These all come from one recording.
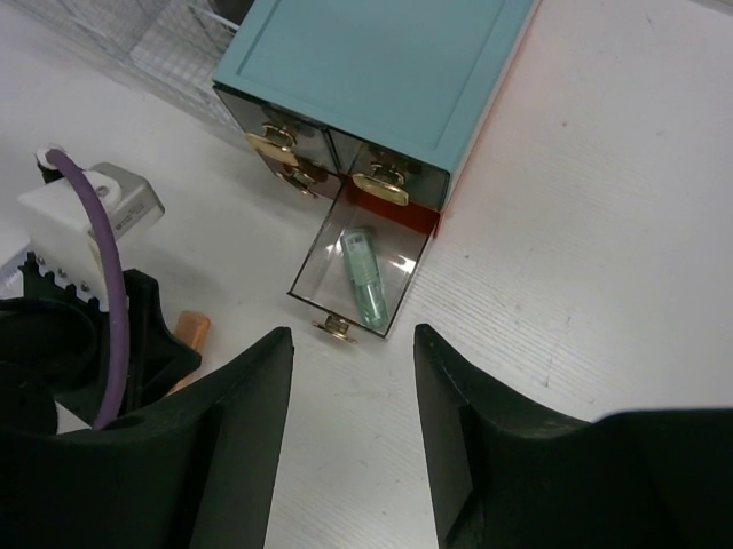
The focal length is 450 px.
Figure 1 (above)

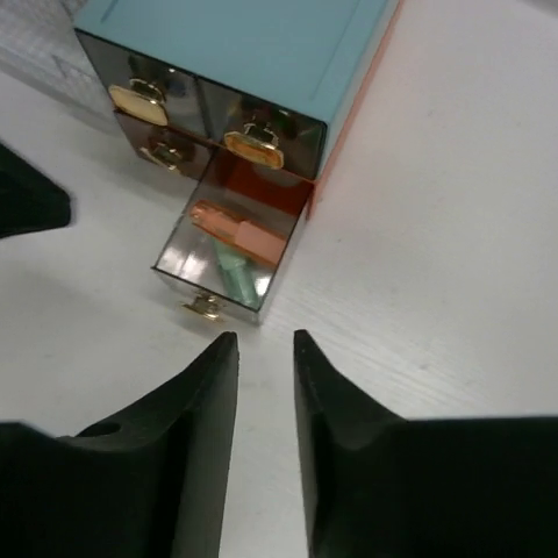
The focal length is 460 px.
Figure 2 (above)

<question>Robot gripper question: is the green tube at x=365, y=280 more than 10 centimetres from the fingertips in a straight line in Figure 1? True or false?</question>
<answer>True.</answer>
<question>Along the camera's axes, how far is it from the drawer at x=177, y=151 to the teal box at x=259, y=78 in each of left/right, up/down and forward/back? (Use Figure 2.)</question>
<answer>Right: 6.9 centimetres, up: 1.3 centimetres, back: 10.0 centimetres.</answer>
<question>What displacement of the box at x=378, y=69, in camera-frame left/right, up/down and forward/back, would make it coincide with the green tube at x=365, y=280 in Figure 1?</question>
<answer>Left: 0.9 centimetres, down: 12.9 centimetres, forward: 11.0 centimetres.</answer>
